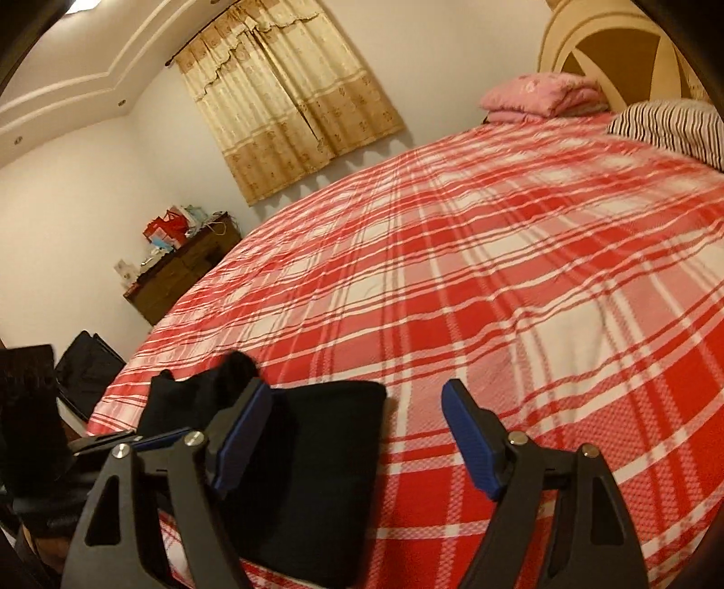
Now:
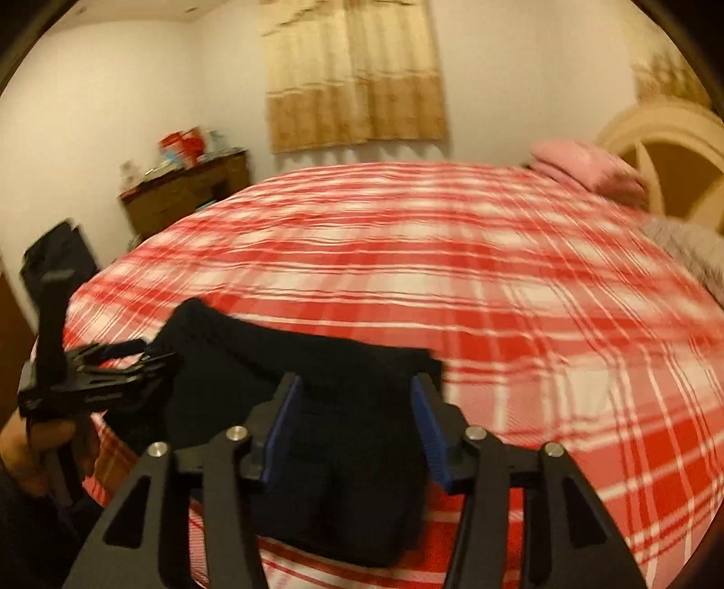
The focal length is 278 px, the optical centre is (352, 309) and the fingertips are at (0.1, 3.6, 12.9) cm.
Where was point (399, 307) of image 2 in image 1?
[354, 317]
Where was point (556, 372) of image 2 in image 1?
[524, 331]
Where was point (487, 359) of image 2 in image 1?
[442, 343]
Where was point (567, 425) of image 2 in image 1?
[544, 395]
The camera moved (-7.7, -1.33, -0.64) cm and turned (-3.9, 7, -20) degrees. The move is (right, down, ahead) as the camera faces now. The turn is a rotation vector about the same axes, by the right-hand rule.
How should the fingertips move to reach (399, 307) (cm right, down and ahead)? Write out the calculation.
Match in image 1: (354, 317)
Lens distortion: small
Corrected for the turn = (354, 317) rotated by (3.9, -7, 20) degrees = (321, 293)
Parallax in x = 321 - 399 = -78 px
Pixels from centre = 321 - 352 = -31 px
Depth = (focal length · move right - pixels from centre · move ahead) / parallax = (278 · (-7.7) - (-31) · (-0.64)) / (-78) = (-2140.6 - 19.84) / (-78) = -2160.44 / (-78) = 27.7 cm
Right of the camera = (x - centre x) · depth / focal length = (399 - 352) · 27.7 / 278 = 4.7 cm
Down from the camera = (y - centre y) · depth / focal length = (307 - 309) · 27.7 / 278 = -0.2 cm
From the fingertips = (right, down, depth) - fingertips = (4.7, -0.2, 27.7) - (0.1, 3.6, 12.9) = (4.6, -3.8, 14.8) cm
Between the fingers? no
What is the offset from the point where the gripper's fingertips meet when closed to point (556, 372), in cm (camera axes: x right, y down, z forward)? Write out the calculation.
Match in image 1: (524, 331)
Lens distortion: too large to triangulate
Estimated depth ≈ 17.1 cm
Right of the camera ≈ 16.0 cm
Down from the camera ≈ 4.9 cm
From the fingertips = (right, down, depth) - fingertips = (16.0, 4.9, 17.1) - (0.1, 3.6, 12.9) = (15.9, 1.3, 4.2) cm
Between the fingers? no
